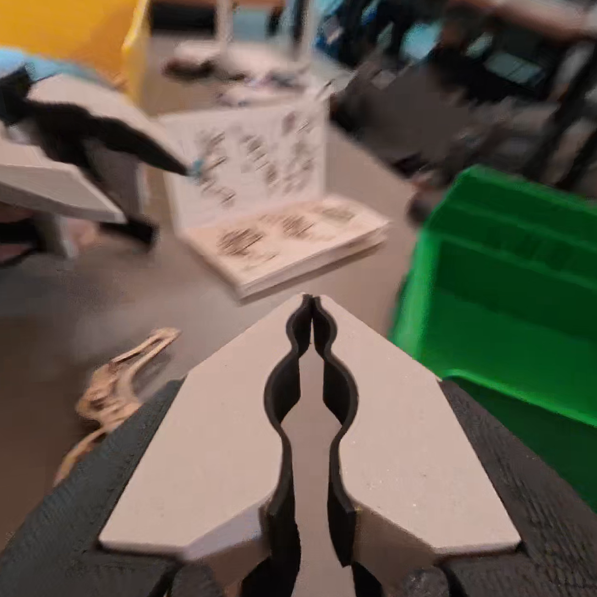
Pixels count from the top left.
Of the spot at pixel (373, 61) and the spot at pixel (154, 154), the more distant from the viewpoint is the spot at pixel (373, 61).
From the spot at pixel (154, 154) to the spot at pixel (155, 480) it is 6.5 inches.
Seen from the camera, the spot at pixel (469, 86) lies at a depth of 86.5 inches.
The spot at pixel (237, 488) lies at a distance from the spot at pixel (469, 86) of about 98.5 inches.
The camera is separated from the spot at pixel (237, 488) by 2.8 inches.
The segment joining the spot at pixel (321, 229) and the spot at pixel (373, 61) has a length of 17.3 inches.
